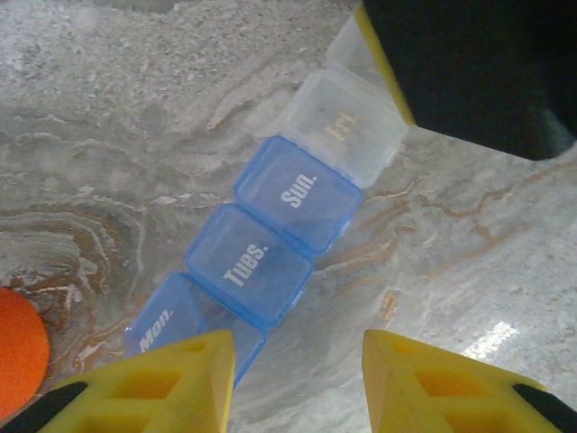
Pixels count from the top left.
> The orange cap at 18,347: nearer than 20 cm to the end effector's fingertips? Format: JSON
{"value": true}
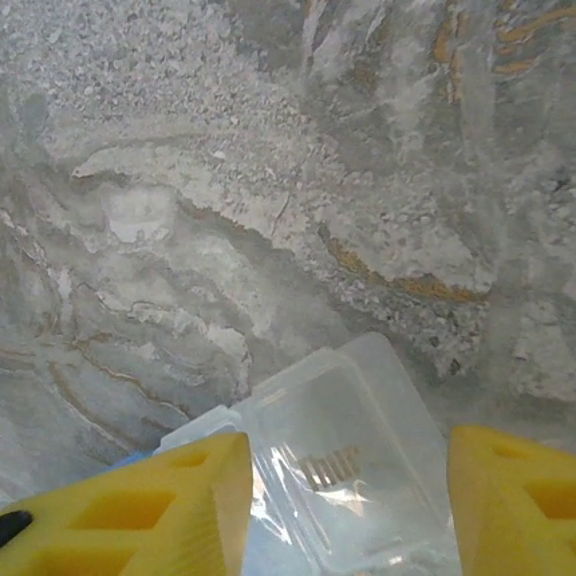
> The pill box at 342,441: nearer than 2 cm to the end effector's fingertips? Format: JSON
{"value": false}
